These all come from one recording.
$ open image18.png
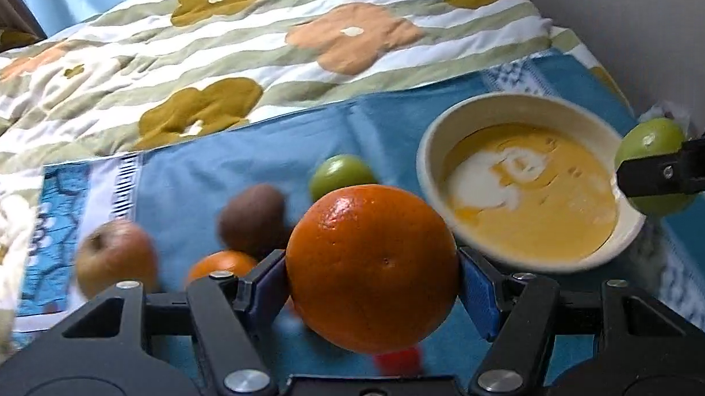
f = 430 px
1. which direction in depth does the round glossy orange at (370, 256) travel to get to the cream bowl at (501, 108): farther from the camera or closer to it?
Farther.
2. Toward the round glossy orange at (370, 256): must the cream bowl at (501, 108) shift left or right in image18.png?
Left.
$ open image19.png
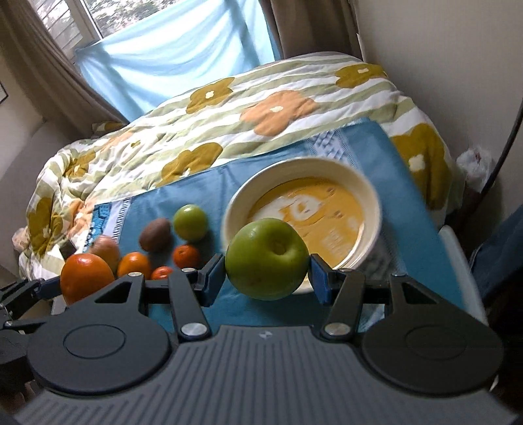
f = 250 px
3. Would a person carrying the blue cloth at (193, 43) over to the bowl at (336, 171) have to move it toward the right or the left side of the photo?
Right.
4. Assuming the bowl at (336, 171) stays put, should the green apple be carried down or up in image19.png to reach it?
Up.
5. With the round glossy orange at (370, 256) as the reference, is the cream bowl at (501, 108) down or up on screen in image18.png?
Up.
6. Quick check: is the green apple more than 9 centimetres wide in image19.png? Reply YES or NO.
NO.
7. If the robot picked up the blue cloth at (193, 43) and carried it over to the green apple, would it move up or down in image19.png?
Down.
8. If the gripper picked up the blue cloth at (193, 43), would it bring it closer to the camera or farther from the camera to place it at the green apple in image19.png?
Closer.
